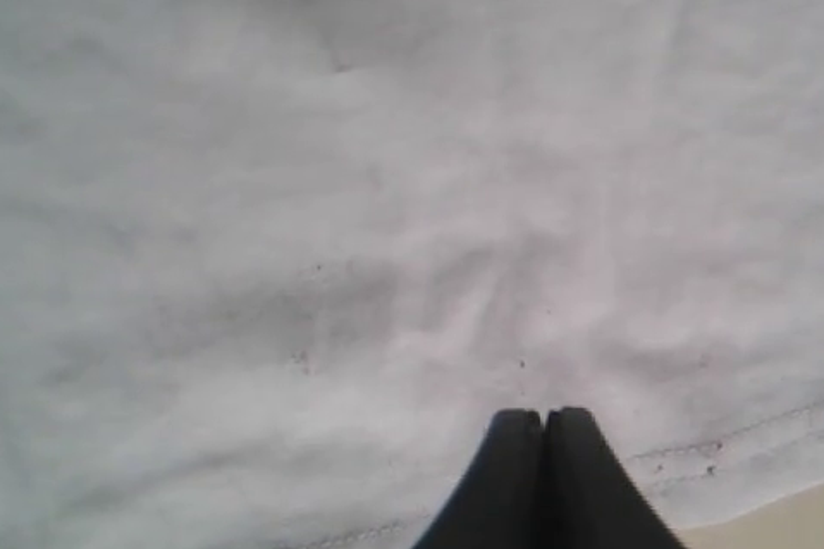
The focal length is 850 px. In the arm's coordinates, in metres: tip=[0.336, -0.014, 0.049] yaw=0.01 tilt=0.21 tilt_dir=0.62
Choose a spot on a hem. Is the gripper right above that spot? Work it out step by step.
Hem: pixel (816, 443)
Where the gripper would land: (487, 321)
Gap right in the picture ≈ 0.080 m
Gap up in the picture ≈ -0.034 m
Picture right, in the arm's axes = (cos(yaw), sin(yaw)) = (cos(0.01), sin(0.01)) = (1.000, 0.010)
Picture up, in the arm's axes = (-sin(yaw), cos(yaw)) = (-0.010, 1.000)
Move = gap right * picture right + gap up * picture up = 0.080 * (1.000, 0.010) + (-0.034) * (-0.010, 1.000) = (0.080, -0.033) m
New position = tip + move = (0.336, -0.014) + (0.080, -0.033) = (0.416, -0.047) m
Distance to move = sqrt(0.080^2 + (-0.033)^2) = 0.087 m
Lined up (within 0.02 m)? 0.087 >= 0.02, so no
